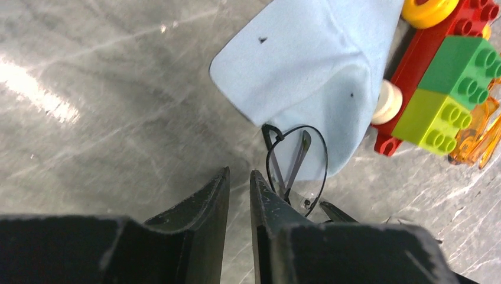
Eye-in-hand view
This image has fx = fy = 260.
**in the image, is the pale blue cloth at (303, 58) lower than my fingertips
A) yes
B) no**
B

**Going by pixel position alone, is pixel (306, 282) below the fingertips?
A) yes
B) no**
A

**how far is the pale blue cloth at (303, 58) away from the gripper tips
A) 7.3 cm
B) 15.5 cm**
A

